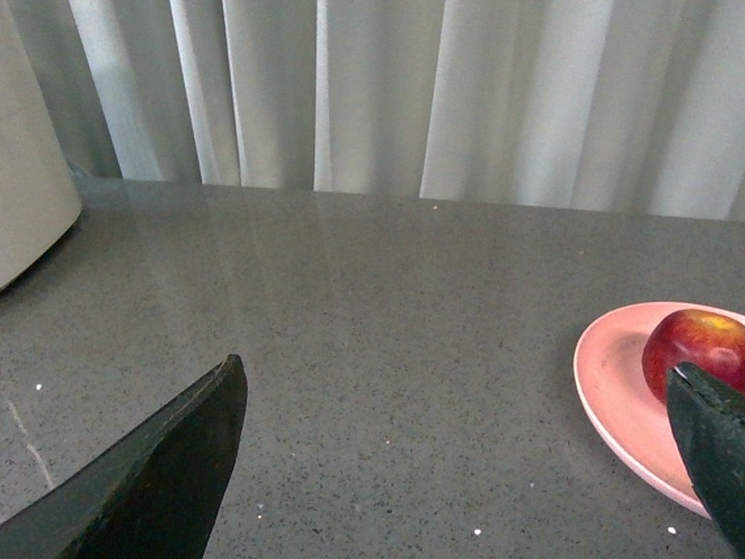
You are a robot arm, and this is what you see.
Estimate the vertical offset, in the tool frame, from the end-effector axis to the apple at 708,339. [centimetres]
down 16.5 centimetres
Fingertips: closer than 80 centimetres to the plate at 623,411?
yes
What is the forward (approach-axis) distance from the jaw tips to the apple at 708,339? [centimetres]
22.4 centimetres
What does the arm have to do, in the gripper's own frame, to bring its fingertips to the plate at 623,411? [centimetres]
right 16.3 centimetres; down 22.9 centimetres; forward 21.7 centimetres
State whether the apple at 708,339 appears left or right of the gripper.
right
